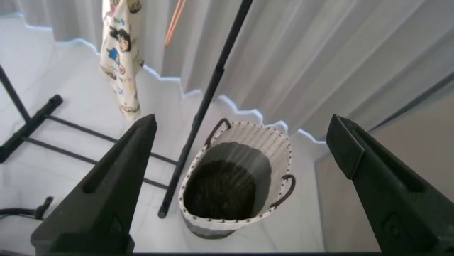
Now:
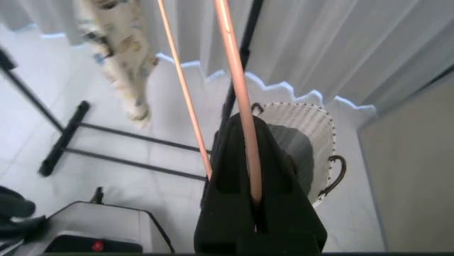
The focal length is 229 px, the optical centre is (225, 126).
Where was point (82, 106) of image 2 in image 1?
[54, 99]
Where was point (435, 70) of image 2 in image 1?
[381, 118]
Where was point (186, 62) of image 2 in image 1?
[168, 77]
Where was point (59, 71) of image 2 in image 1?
[37, 62]
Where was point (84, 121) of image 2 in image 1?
[53, 114]
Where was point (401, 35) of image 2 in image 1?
[354, 84]
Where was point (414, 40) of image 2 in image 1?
[365, 90]
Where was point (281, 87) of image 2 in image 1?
[252, 114]
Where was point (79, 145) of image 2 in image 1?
[42, 137]
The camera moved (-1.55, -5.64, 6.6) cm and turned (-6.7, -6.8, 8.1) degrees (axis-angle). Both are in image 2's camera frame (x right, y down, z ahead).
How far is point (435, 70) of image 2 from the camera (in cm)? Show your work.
Match in image 1: (381, 118)
Lens distortion: too large to triangulate
Depth by eye ≈ 115.2 cm
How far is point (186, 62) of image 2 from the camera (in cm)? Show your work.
Match in image 1: (168, 77)
Lens distortion: small
Corrected for the turn = (168, 77) rotated by (6.7, 6.8, -8.1) degrees = (187, 57)
Disparity in y = 57 - 62 = -5 px, too small to triangulate
Depth by eye ≈ 139.1 cm
